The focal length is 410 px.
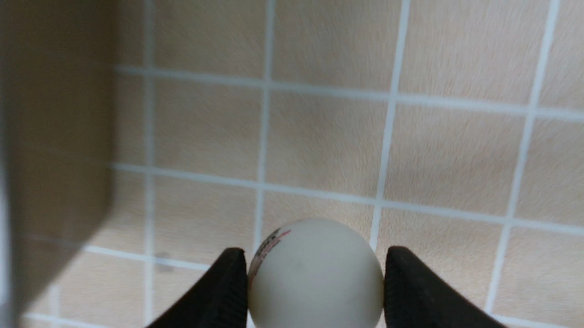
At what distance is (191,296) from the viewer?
0.294 feet

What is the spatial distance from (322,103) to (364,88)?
0.054 feet

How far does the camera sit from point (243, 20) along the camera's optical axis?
153 mm

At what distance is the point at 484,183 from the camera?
152mm

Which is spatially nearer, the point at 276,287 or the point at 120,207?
the point at 276,287

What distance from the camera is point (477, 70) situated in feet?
0.472

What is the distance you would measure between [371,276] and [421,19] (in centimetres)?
9.0

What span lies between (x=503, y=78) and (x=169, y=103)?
123mm

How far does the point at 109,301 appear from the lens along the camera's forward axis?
0.621 feet

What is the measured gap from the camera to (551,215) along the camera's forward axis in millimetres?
151

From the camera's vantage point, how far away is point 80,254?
7.34 inches

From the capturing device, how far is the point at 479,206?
154 mm

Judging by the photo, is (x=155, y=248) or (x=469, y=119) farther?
(x=155, y=248)

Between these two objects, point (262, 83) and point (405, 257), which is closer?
point (405, 257)

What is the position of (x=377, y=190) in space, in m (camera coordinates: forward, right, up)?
(0.159, 0.029, -0.007)

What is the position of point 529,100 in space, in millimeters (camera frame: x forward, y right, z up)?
(144, 79, 24)

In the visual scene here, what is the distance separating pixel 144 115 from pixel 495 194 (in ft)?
0.455

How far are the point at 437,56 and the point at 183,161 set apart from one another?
4.14 inches

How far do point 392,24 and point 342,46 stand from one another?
1.8cm

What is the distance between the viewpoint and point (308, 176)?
0.162 m

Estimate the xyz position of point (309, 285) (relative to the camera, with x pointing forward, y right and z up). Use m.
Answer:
(0.105, 0.002, -0.029)

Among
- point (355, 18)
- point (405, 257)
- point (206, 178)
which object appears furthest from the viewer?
point (206, 178)

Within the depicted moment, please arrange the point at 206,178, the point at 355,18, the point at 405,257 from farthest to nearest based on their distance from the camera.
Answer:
the point at 206,178 > the point at 355,18 > the point at 405,257
